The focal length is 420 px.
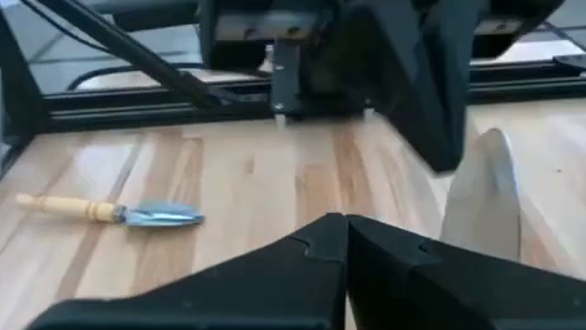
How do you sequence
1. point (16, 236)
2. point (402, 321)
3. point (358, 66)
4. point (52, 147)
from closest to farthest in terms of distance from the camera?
point (402, 321) → point (358, 66) → point (16, 236) → point (52, 147)

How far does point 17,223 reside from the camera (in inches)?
15.92

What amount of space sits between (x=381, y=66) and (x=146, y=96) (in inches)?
17.12

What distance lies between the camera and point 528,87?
0.51 metres

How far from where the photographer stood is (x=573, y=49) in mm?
585

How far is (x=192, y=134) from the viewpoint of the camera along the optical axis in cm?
50.7

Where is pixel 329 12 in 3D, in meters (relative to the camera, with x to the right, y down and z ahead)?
(0.016, -0.069, 0.188)

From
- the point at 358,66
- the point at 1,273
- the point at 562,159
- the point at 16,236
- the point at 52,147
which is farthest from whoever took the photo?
the point at 52,147

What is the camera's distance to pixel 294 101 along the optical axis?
0.51 meters

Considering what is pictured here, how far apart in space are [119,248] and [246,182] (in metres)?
0.13

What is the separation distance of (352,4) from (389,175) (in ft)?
0.90

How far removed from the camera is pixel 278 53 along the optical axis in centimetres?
60.3

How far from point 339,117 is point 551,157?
0.23m

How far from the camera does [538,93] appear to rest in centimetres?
51.0

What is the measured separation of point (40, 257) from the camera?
0.37m

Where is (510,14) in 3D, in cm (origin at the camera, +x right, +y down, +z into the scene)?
(11.5, -7.9, 21.6)

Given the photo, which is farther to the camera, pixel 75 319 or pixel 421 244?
pixel 421 244

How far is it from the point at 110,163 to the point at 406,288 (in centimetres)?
46.6

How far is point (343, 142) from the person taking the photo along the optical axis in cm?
47.2

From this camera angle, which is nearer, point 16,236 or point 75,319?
point 75,319

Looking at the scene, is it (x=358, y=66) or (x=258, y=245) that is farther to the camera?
(x=258, y=245)

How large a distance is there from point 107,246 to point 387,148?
0.960 ft

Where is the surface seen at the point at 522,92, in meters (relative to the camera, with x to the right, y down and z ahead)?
(0.285, -0.090, 0.509)
